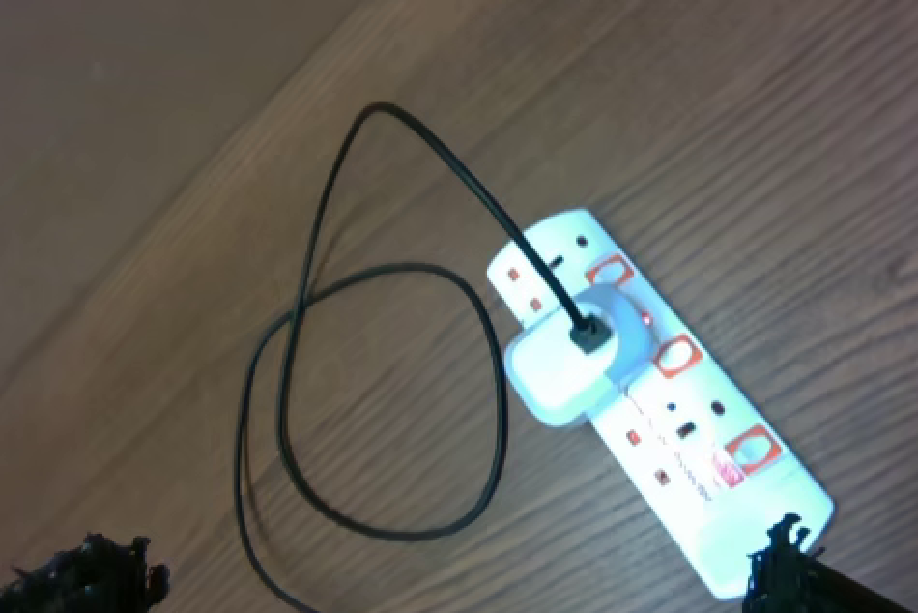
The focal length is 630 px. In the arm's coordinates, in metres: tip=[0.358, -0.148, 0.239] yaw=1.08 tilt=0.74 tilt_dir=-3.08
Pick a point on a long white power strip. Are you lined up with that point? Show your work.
Long white power strip: pixel (719, 476)
Where the gripper would land if lowered vertically: (661, 499)
Offset right in the image ~ 0.026 m
Offset up in the image ~ 0.011 m
Image right, in the arm's axes = (cos(yaw), sin(yaw)) = (cos(1.08), sin(1.08)) = (0.471, 0.882)
Image up, in the arm's axes = (-sin(yaw), cos(yaw)) = (-0.882, 0.471)
Move = offset right * image right + offset up * image up = 0.026 * (0.471, 0.882) + 0.011 * (-0.882, 0.471) = (0.003, 0.028) m
Target = tip + move = (0.358, -0.148) + (0.003, 0.028) = (0.361, -0.120) m
Length of the move = sqrt(0.003**2 + 0.028**2) = 0.028 m
Lined up (within 0.02 m)? 0.028 >= 0.02, so no
